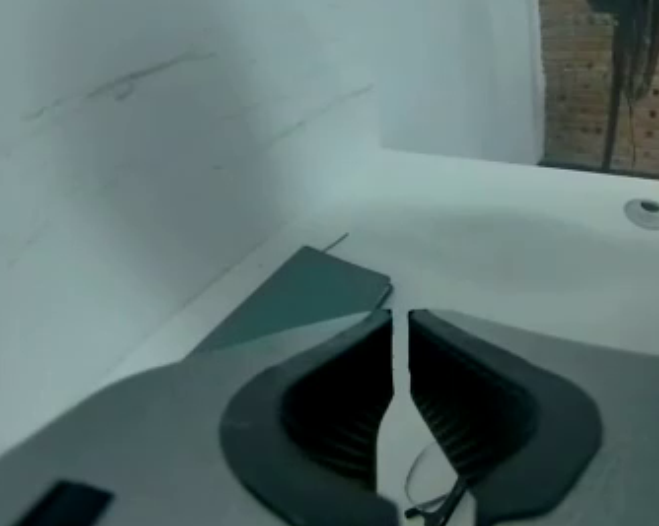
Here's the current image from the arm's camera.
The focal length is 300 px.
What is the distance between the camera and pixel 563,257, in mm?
275 mm
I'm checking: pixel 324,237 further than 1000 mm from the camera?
nope
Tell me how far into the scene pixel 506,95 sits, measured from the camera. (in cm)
109.4 cm
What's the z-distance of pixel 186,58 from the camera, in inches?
12.4 in
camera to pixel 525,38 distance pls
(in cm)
87.2 cm
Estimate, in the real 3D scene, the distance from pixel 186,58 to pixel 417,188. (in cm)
39.0 cm
